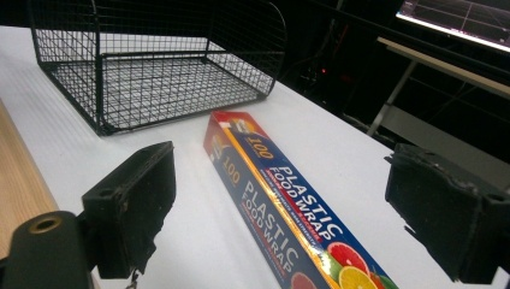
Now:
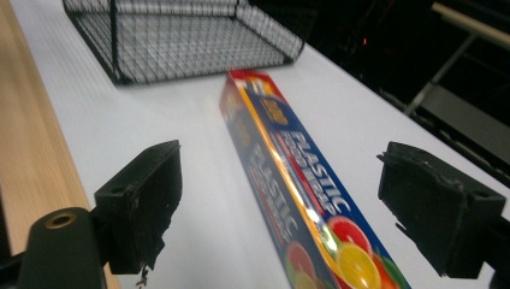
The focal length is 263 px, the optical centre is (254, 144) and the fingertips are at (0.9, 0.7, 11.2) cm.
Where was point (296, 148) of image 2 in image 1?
[285, 181]
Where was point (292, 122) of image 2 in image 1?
[278, 156]
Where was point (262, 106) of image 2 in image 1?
[248, 143]
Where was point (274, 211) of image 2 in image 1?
[273, 244]
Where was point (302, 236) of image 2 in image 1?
[303, 264]
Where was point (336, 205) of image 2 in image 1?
[329, 230]
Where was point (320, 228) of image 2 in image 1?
[319, 253]
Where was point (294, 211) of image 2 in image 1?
[292, 241]
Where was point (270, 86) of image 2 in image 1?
[251, 124]
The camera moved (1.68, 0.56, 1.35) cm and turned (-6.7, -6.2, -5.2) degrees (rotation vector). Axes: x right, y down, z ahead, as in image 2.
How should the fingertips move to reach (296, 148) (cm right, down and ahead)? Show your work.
Same point in image 1: (285, 181)
Lens distortion: small
Corrected for the turn = (285, 181) rotated by (6.7, 6.2, 5.2) degrees = (312, 154)
Shift in x = 312 - 296 = 16 px
Pixels from centre = 312 - 254 = 58 px
Depth = (focal length · move right - pixels from centre · move ahead) / shift = (263 · 1.68 - 58 · 1.35) / 16 = (441.84 - 78.3) / 16 = 363.54 / 16 = 22.7 cm
Right of the camera = (x - centre x) · depth / focal length = (296 - 254) · 22.7 / 263 = 3.6 cm
Down from the camera = (y - centre y) · depth / focal length = (148 - 144) · 22.7 / 263 = 0.3 cm
From the fingertips = (right, down, depth) - fingertips = (3.6, 0.3, 22.7) - (0.9, 0.7, 11.2) = (2.7, -0.4, 11.5) cm
Between the fingers? no
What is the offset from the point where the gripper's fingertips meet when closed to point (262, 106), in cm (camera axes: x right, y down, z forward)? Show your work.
Same point in image 1: (248, 143)
Lens distortion: small
Corrected for the turn = (248, 143) rotated by (6.7, 6.2, 5.2) degrees = (278, 113)
Shift in x = 278 - 262 = 16 px
Pixels from centre = 278 - 254 = 24 px
Depth = (focal length · move right - pixels from centre · move ahead) / shift = (263 · 1.68 - 24 · 1.35) / 16 = (441.84 - 32.4) / 16 = 409.44 / 16 = 25.6 cm
Right of the camera = (x - centre x) · depth / focal length = (262 - 254) · 25.6 / 263 = 0.8 cm
Down from the camera = (y - centre y) · depth / focal length = (106 - 144) · 25.6 / 263 = -3.7 cm
From the fingertips = (right, down, depth) - fingertips = (0.8, -3.7, 25.6) - (0.9, 0.7, 11.2) = (-0.1, -4.4, 14.4) cm
Between the fingers? no
